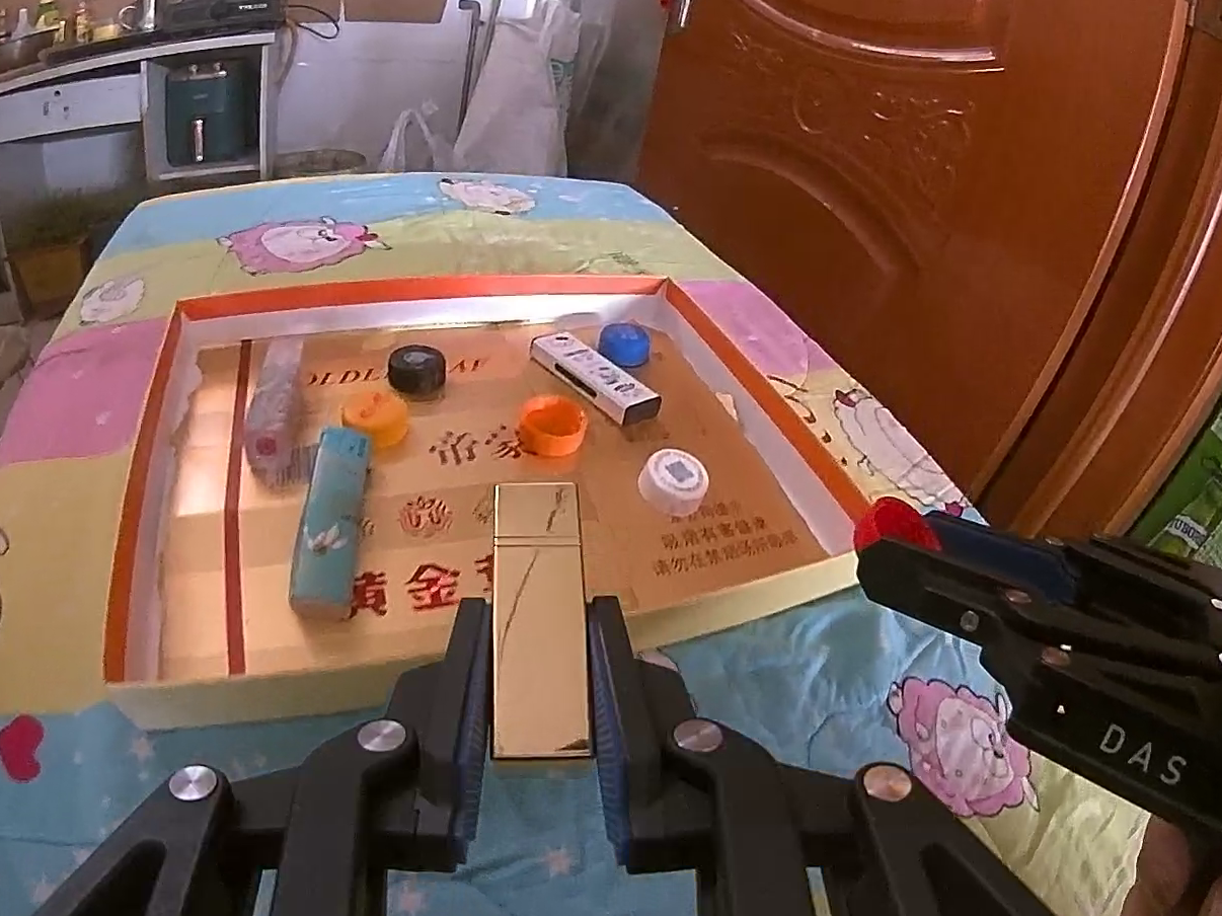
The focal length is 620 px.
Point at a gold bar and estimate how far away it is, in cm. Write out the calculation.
Pixel: (539, 604)
Edges: (492, 621), (584, 621)
Apparent size = 584 - 492 = 92 px
True size ~ 1.7 cm
Depth = focal length * true size / apparent size = 620 * 1.7 / 92 = 11.5 cm
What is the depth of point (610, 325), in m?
0.36
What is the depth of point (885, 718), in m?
0.20
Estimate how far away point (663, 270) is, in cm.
48.1
